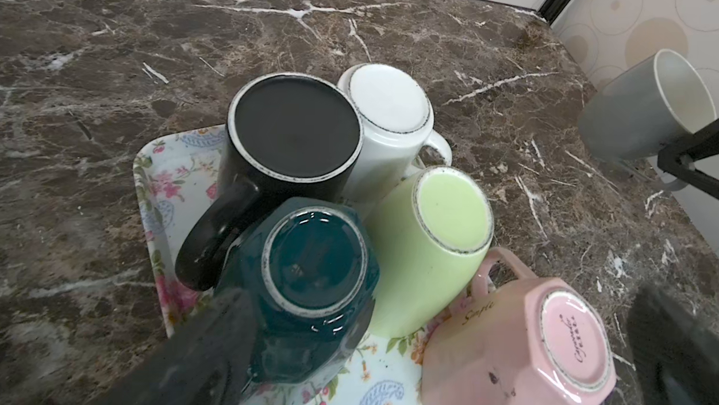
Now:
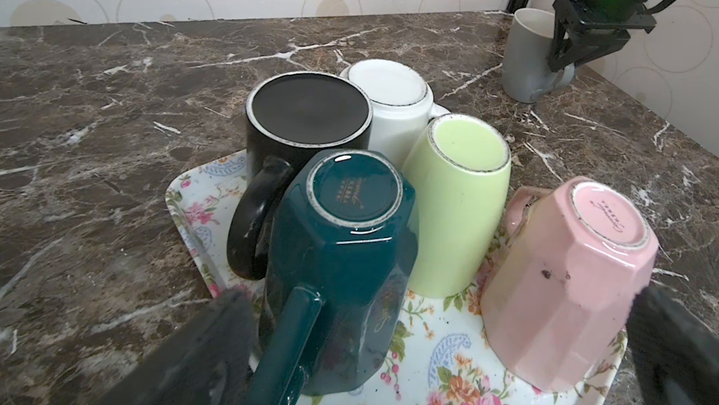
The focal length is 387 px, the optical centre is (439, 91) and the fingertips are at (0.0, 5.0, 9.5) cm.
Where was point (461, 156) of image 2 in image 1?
[439, 227]
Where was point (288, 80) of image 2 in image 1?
[282, 83]
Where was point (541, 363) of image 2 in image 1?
out of view
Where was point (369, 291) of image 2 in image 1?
[304, 372]
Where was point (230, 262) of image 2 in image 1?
[178, 274]
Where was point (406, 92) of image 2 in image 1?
[405, 114]
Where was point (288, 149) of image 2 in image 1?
[261, 175]
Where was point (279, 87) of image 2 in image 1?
[269, 90]
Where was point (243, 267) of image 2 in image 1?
[190, 281]
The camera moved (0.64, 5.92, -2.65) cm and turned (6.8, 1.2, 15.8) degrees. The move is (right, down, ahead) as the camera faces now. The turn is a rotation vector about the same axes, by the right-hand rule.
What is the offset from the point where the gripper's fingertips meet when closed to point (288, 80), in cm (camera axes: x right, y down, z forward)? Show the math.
Match in image 1: (282, 83)
Lens distortion: small
Without the rotation = (282, 83) rotated by (-6.8, -1.2, -15.8) degrees = (281, 174)
Parallax in y = 174 - 80 = 94 px
Pixels from centre = 174 - 91 = 83 px
Depth = (focal length × move down - pixels from centre × move ahead) / parallax = (387 × 5.92 - 83 × (-2.65)) / 94 = (2291.04 - (-219.95)) / 94 = 2510.99 / 94 = 26.7 cm
Right of the camera = (x - centre x) × depth / focal length = (288 - 439) × 26.7 / 387 = -10.4 cm
Down from the camera = (y - centre y) × depth / focal length = (80 - 91) × 26.7 / 387 = -0.8 cm
From the fingertips = (right, down, depth) - fingertips = (-10.4, -0.8, 26.7) - (0.0, 5.0, 9.5) = (-10.4, -5.8, 17.2) cm
If I closed now, would that point be between the fingertips? no
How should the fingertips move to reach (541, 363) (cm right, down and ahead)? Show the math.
Match in image 1: out of view, so can't triangulate
Depth ≈ 23.5 cm
Right of the camera ≈ 6.2 cm
Down from the camera ≈ 15.5 cm
From the fingertips = (right, down, depth) - fingertips = (6.2, 15.5, 23.5) - (0.0, 5.0, 9.5) = (6.2, 10.5, 14.0) cm
If I closed now, would that point be between the fingertips? no
